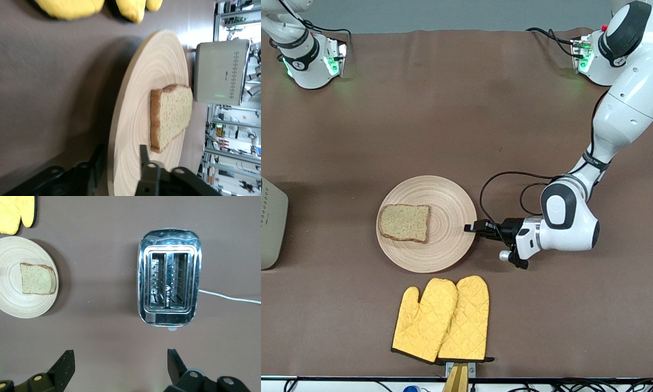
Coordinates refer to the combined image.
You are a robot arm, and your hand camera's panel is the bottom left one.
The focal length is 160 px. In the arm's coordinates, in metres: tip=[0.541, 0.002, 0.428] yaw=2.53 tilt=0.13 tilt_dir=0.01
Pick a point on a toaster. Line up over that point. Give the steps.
Toaster: pixel (169, 287)
Spot straight below the gripper: (136, 298)
Error right in the picture ≈ 0.083 m
Error up in the picture ≈ 0.029 m
Picture right, in the arm's axes = (cos(yaw), sin(yaw)) = (cos(2.53), sin(2.53)) = (-0.819, 0.574)
Picture up, in the arm's axes = (-sin(yaw), cos(yaw)) = (-0.574, -0.819)
Move = error right × picture right + error up × picture up = 0.083 × (-0.819, 0.574) + 0.029 × (-0.574, -0.819) = (-0.085, 0.024) m
Goal = tip + move = (0.541, 0.002) + (-0.085, 0.024) = (0.456, 0.026) m
Length of the move = √((-0.085)² + 0.024²) = 0.088 m
Lined up already (within 0.02 m)? 0.088 ≥ 0.02, so no
